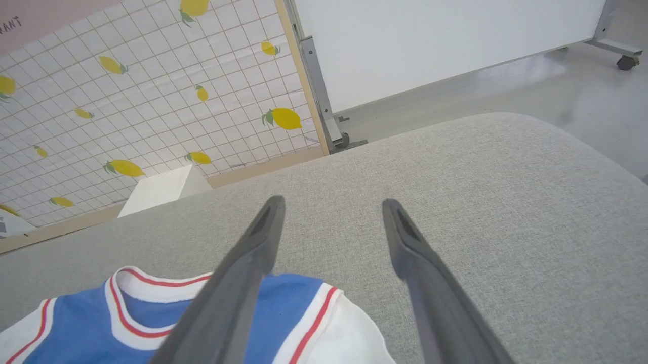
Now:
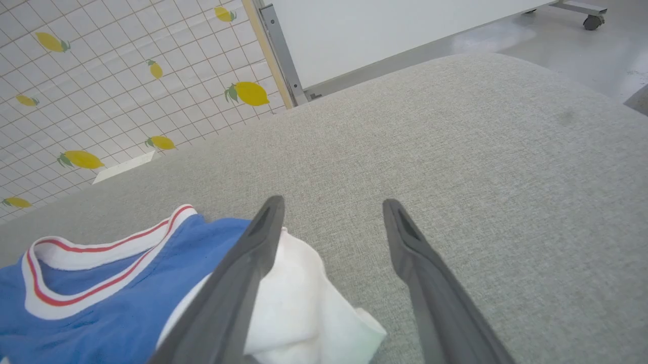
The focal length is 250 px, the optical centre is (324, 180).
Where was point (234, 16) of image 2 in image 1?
[278, 50]
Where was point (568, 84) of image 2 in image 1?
[598, 162]
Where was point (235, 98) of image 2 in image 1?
[271, 122]
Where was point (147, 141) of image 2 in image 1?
[186, 156]
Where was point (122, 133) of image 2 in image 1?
[164, 147]
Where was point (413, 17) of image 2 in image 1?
[444, 51]
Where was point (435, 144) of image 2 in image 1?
[472, 218]
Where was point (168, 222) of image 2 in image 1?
hidden
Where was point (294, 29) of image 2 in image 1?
[330, 58]
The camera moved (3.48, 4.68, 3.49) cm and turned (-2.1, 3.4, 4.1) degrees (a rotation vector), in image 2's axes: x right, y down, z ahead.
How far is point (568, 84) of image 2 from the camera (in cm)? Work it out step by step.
Same point in image 1: (598, 162)
Lens distortion: too large to triangulate
Depth ≈ 24.0 cm
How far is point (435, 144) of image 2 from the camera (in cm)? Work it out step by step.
Same point in image 1: (472, 218)
Lens distortion: small
Corrected for the turn = (472, 218) rotated by (2.1, -3.4, -4.1) degrees = (454, 198)
Shift in y = 198 - 144 = 54 px
Pixels from centre = 198 - 180 = 18 px
Depth = (focal length · move down - pixels from centre · move ahead) / shift = (250 · 4.68 - 18 · 3.49) / 54 = (1170 - 62.82) / 54 = 1107.18 / 54 = 20.5 cm
